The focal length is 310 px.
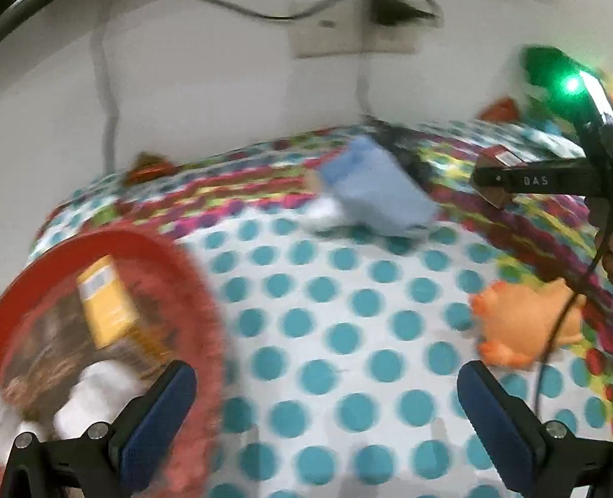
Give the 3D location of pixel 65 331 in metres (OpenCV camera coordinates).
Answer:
(-0.237, 0.074, 0.228)

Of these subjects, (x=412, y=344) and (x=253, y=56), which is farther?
(x=253, y=56)

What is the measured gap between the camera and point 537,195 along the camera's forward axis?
0.29 meters

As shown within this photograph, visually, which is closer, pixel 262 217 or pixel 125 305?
pixel 125 305

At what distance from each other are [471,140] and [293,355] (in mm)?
390

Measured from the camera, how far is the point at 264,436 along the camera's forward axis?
0.16 meters

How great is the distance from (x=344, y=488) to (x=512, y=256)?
0.23 meters

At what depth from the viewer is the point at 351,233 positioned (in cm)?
27.5

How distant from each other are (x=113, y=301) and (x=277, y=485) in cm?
15.6

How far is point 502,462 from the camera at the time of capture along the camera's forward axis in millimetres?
58

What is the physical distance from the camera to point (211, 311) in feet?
0.61

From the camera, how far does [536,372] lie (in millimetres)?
159

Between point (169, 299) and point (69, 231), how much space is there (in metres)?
0.21

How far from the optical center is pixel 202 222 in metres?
0.31

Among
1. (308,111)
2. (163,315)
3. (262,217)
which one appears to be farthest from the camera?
(308,111)

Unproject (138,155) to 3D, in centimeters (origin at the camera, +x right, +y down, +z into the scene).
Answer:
(-24.2, -13.8, 38.9)

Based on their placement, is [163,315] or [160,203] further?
[160,203]

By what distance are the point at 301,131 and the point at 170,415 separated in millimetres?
412

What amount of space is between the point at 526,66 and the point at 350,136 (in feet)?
1.15

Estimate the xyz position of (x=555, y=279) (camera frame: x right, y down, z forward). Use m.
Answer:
(0.219, 0.022, 0.210)

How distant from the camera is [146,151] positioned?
392mm

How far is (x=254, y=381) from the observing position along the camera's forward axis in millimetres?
187

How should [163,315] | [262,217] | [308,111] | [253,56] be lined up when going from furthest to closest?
1. [308,111]
2. [253,56]
3. [262,217]
4. [163,315]
